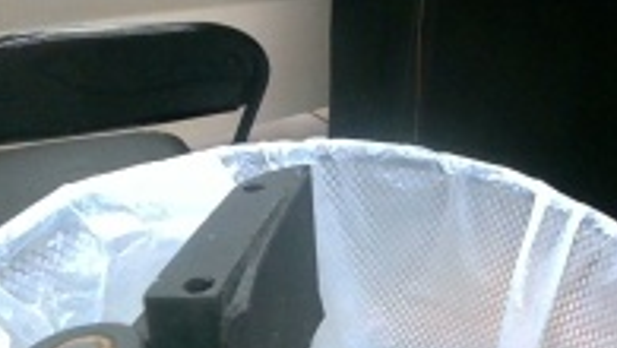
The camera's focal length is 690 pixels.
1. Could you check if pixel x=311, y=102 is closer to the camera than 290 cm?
yes
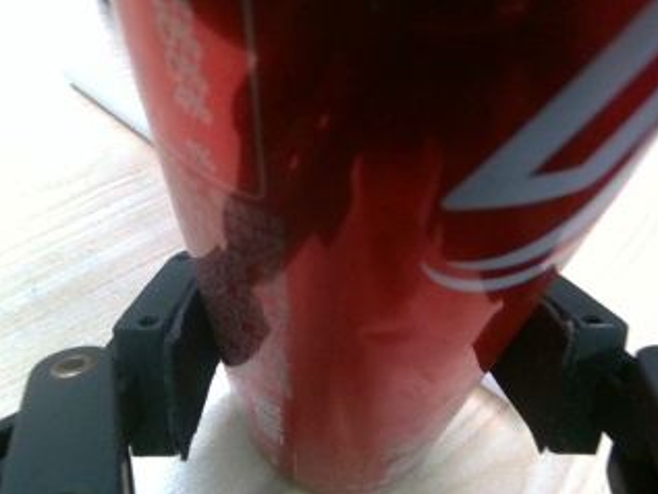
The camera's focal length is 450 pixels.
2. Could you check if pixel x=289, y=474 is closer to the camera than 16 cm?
yes
